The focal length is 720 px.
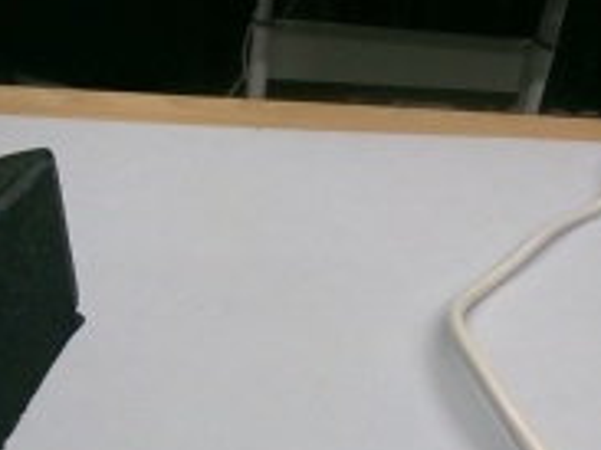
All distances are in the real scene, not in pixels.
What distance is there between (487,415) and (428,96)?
1896 mm

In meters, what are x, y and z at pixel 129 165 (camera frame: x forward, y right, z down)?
(0.399, -0.093, -0.033)

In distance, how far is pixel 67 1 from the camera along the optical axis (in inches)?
73.90

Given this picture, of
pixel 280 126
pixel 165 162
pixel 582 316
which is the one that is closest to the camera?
pixel 582 316

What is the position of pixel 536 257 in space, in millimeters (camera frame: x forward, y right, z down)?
(361, 122, 17)

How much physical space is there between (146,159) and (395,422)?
22.3cm

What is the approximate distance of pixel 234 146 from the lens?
436 mm

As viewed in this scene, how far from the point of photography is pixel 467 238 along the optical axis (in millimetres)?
372

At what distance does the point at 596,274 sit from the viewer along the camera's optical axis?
0.35m

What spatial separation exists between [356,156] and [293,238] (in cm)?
11.3

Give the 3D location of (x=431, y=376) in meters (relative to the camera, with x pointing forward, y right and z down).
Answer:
(0.273, 0.051, 0.058)

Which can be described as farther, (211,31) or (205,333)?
(211,31)

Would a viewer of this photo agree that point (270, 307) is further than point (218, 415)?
Yes

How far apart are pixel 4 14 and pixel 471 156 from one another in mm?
1752

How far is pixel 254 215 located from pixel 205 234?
0.03 m

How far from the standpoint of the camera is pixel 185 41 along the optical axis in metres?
1.93

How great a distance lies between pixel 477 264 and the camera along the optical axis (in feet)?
1.14

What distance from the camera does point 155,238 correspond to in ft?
1.11

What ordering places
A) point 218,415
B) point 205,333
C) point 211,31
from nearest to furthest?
point 218,415
point 205,333
point 211,31

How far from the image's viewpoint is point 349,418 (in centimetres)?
24.9

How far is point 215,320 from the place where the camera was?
0.29 m

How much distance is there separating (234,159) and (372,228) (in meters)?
0.10

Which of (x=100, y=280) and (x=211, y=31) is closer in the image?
(x=100, y=280)
